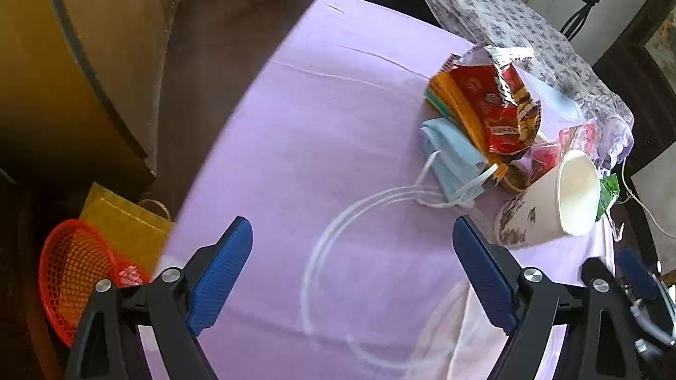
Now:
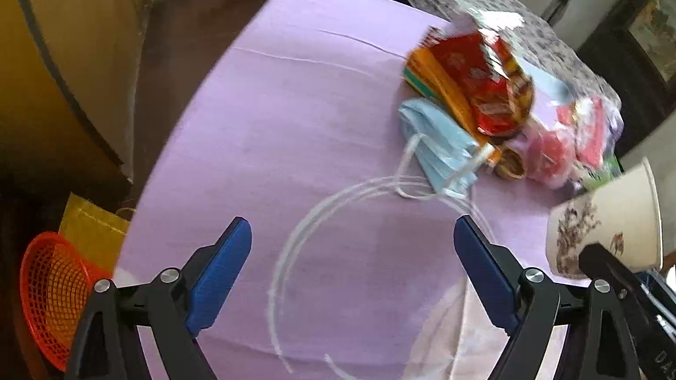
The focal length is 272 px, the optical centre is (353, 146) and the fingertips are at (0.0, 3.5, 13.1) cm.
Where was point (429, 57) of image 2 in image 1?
[448, 81]
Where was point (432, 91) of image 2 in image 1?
[450, 112]
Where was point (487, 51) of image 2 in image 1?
[499, 82]
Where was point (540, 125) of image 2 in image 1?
[544, 146]
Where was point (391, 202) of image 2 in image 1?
[410, 207]
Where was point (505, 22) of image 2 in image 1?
[517, 53]
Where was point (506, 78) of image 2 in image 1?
[515, 105]
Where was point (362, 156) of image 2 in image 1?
[387, 167]
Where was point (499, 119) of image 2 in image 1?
[508, 140]
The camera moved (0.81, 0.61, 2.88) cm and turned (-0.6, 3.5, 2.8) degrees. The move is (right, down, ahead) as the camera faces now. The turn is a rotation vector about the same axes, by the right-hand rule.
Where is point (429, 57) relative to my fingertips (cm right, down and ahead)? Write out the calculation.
In image 1: (448, 81)
Lens distortion: small
Without the rotation = (448, 81) rotated by (0.6, -3.5, -2.8) degrees = (427, 75)
Disparity in y = 75 - 57 = 18 px
Pixels from centre = 75 - 146 = -71 px
Depth = (focal length * move down - pixels from centre * move ahead) / disparity = (272 * 0.61 - (-71) * 2.88) / 18 = (165.92 - (-204.48)) / 18 = 370.4 / 18 = 20.6 cm
Right of the camera ~ 6.1 cm
Down from the camera ~ -7.2 cm
Offset = (right, down, depth) - fingertips = (6.1, -7.2, 20.6) - (0.0, 3.5, 13.1) = (6.1, -10.7, 7.5) cm
Between the fingers? no
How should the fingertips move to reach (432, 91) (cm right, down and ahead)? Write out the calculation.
In image 1: (450, 112)
Lens distortion: too large to triangulate
Depth ~ 20.6 cm
Right of the camera ~ 6.2 cm
Down from the camera ~ -4.3 cm
Offset = (right, down, depth) - fingertips = (6.2, -4.3, 20.6) - (0.0, 3.5, 13.1) = (6.2, -7.8, 7.5) cm
Between the fingers? no
